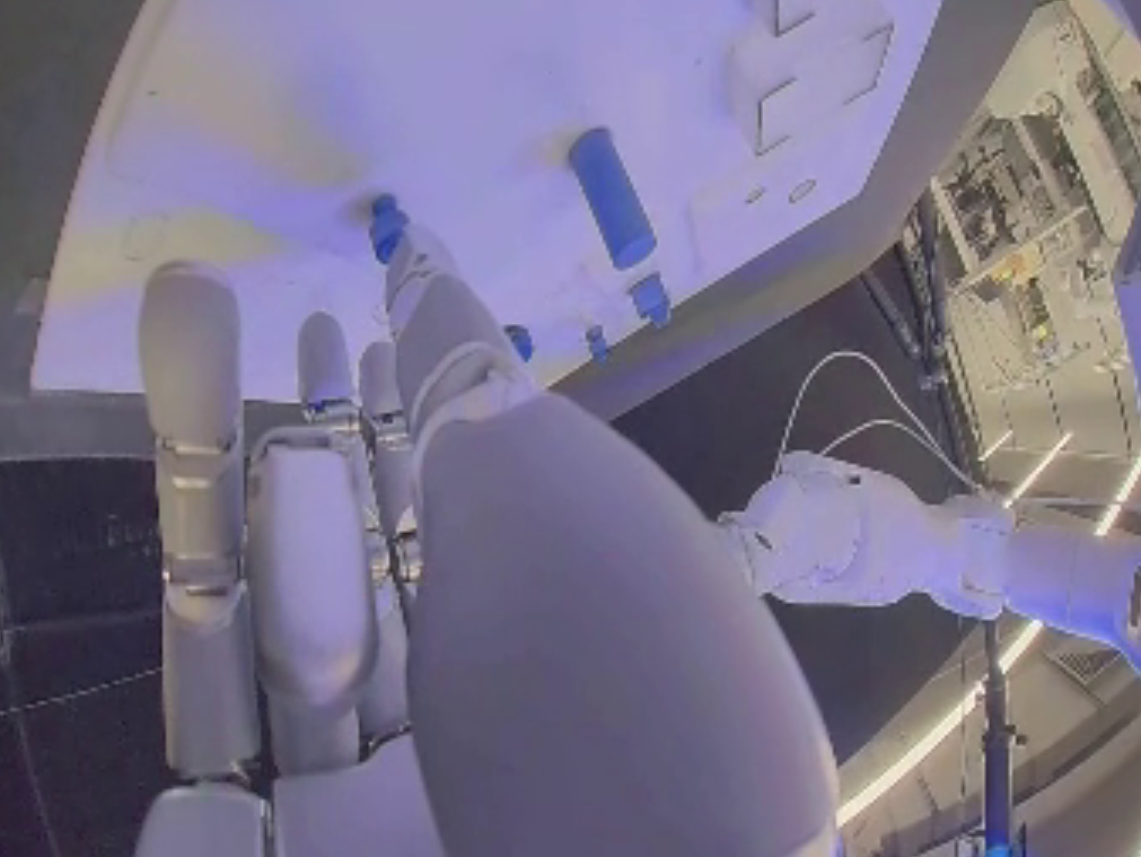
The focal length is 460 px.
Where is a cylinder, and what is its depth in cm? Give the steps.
Pixel: (617, 211)
Opposite edges: (584, 132), (638, 260)
Apparent size = sqrt((638 - 584)**2 + (260 - 132)**2) = 139 px
Physical size ~ 4.2 cm
Depth = focal length * physical size / apparent size = 460 * 4.2 / 139 = 13.9 cm
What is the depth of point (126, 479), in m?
0.588
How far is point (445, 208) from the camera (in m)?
0.166
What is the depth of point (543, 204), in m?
0.188
